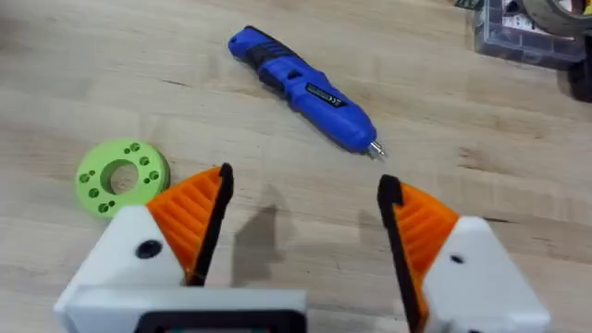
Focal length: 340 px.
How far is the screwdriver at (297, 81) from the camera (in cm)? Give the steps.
Actual size ≈ 22.1 cm
Edges: (240, 31), (381, 155)
Size in pixels = √((381 - 240)² + (155 - 31)²) = 188 px
Depth = focal length · actual size / size in pixels = 340 · 22.1 / 188 = 40.0 cm
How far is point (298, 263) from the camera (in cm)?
36.0
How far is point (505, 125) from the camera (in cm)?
42.8
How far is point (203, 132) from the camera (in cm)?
39.1
